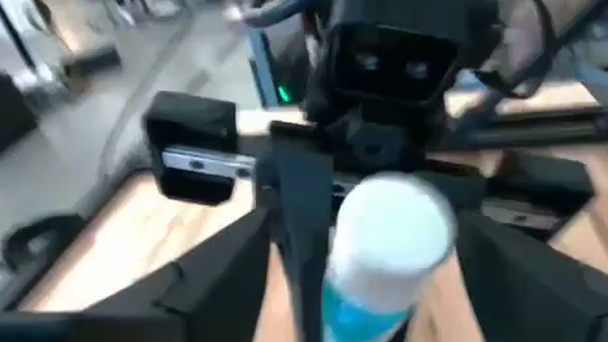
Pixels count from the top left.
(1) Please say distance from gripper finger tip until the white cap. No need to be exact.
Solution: 0.03 m.
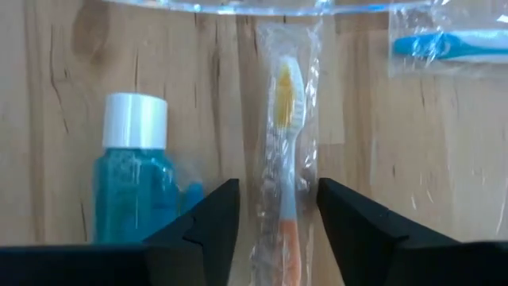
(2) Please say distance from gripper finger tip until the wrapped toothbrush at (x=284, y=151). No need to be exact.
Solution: 0.03 m.
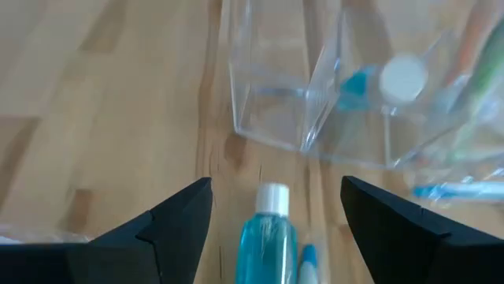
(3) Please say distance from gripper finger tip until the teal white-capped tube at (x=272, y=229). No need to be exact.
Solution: 0.05 m.
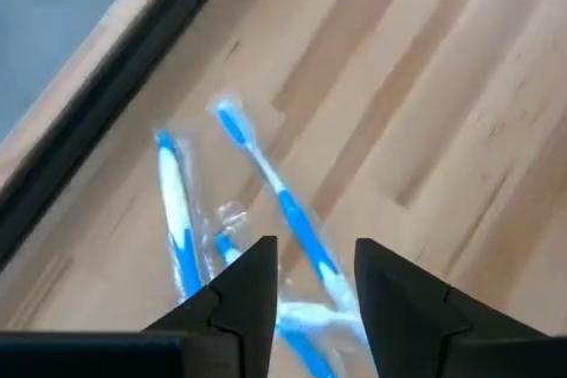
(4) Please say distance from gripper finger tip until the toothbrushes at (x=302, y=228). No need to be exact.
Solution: 0.13 m.
